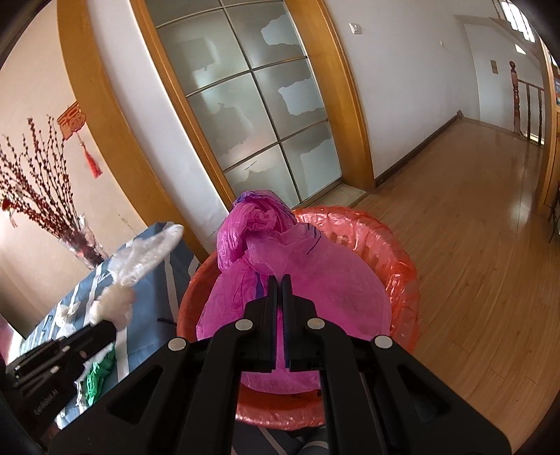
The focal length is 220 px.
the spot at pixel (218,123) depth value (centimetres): 109.3
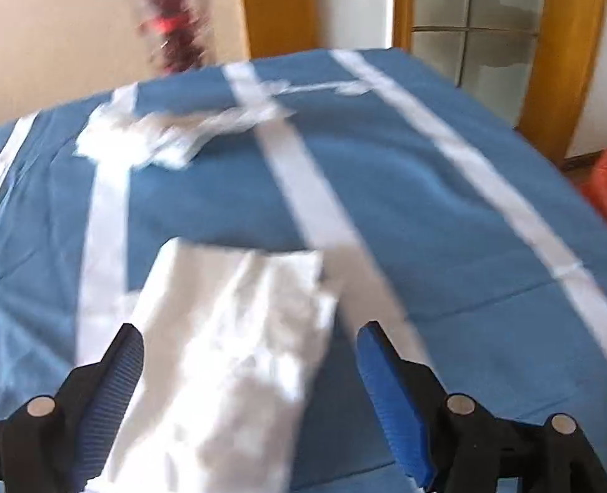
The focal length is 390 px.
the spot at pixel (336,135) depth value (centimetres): 29.0
